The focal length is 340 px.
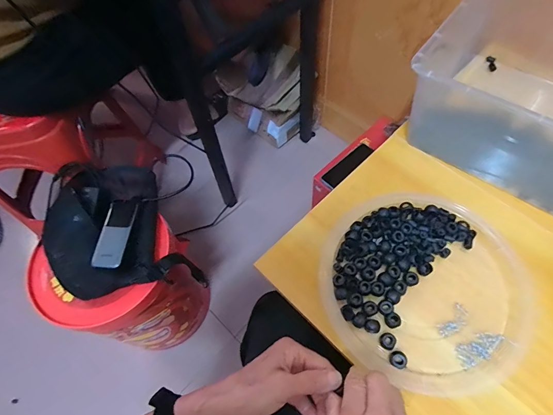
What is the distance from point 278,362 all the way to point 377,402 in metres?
0.087

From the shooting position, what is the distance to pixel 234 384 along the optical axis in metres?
0.294

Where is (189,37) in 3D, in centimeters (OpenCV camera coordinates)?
(-21.4, -41.8, 83.3)

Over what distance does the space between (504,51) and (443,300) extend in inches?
18.06

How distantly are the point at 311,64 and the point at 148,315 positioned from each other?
0.758 m

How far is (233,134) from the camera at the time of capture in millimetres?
1158

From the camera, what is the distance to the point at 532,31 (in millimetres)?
548

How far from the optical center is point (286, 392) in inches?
11.38

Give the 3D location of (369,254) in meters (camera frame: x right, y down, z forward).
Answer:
(0.116, 0.058, 0.425)

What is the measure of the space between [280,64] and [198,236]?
0.566 meters

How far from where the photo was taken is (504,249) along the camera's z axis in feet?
1.391

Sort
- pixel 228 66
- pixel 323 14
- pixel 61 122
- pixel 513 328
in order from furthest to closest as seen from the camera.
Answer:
pixel 228 66, pixel 323 14, pixel 61 122, pixel 513 328

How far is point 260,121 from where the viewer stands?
1.161 m

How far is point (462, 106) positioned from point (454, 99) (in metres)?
0.017

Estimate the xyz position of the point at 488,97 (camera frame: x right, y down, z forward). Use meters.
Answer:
(0.333, -0.173, 0.532)

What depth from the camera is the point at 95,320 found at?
56.2cm

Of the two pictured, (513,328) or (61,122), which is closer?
(513,328)

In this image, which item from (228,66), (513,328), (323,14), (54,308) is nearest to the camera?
(513,328)

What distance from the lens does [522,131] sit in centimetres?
53.5

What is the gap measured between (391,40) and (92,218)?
30.49 inches

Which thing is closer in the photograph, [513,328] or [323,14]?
[513,328]

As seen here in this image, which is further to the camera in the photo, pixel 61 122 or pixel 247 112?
pixel 247 112

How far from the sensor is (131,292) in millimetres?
580
